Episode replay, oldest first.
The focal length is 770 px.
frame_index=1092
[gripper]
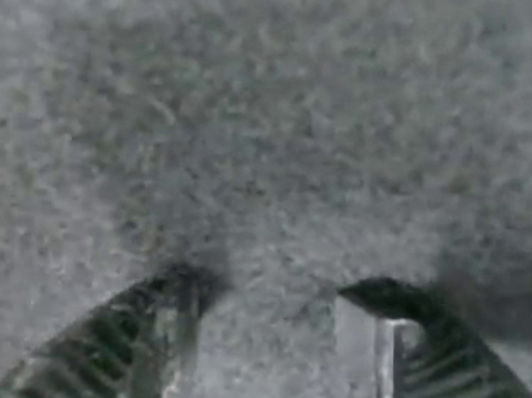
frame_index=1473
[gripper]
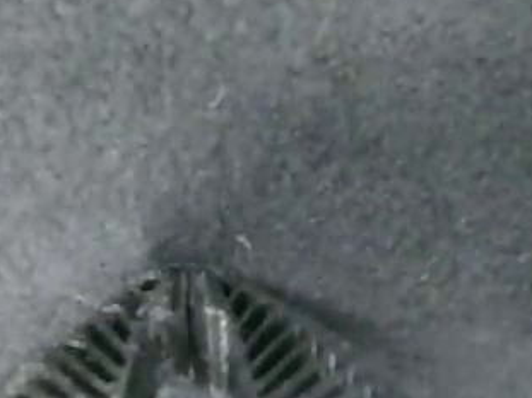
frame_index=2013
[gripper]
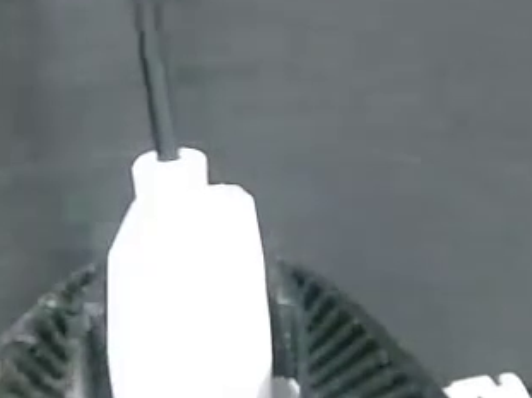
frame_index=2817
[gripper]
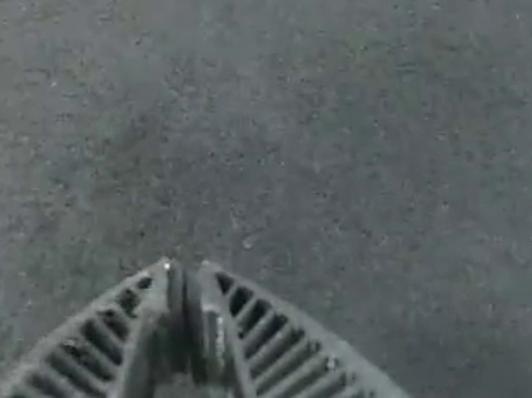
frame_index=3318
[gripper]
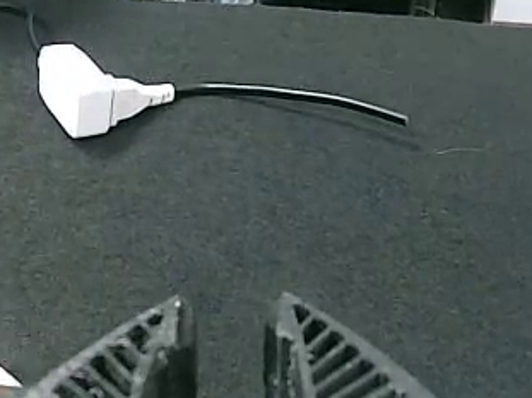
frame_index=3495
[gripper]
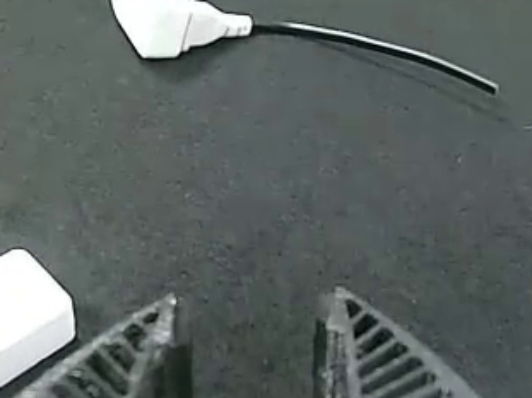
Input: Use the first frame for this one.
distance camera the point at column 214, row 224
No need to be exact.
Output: ~141 millimeters
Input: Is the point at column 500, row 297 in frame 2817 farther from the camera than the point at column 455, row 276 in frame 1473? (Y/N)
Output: Y
